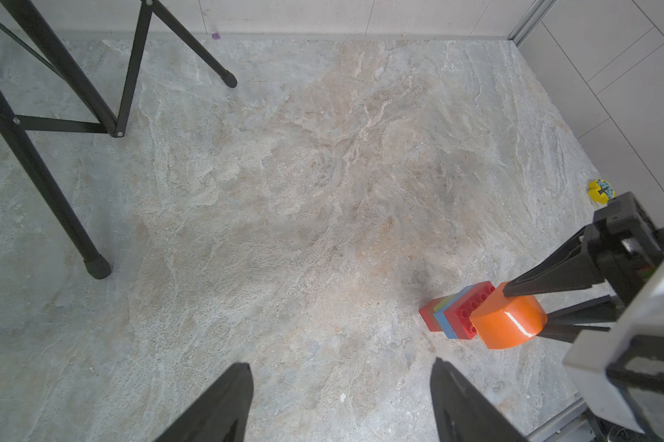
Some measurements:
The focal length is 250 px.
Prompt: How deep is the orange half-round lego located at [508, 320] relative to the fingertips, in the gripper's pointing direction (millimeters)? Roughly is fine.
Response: ~108 mm

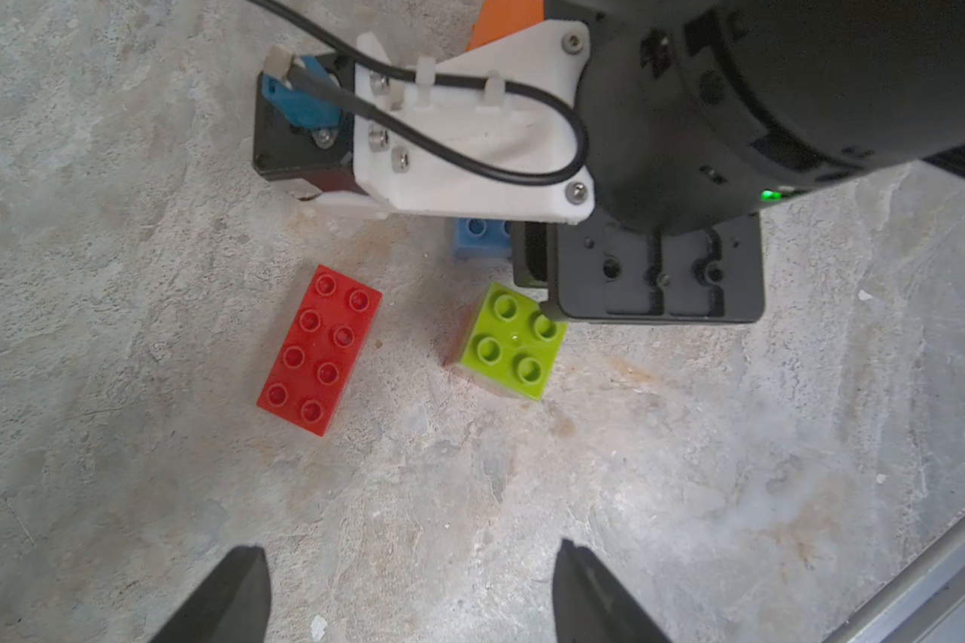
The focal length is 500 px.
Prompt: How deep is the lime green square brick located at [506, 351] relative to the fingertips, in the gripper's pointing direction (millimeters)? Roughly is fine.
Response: ~103 mm

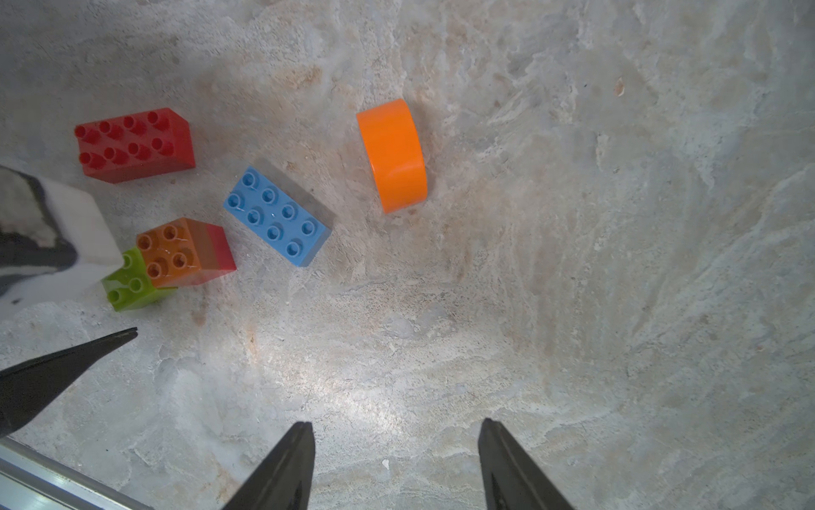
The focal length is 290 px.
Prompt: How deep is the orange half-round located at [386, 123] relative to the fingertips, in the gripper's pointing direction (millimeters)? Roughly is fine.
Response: ~128 mm

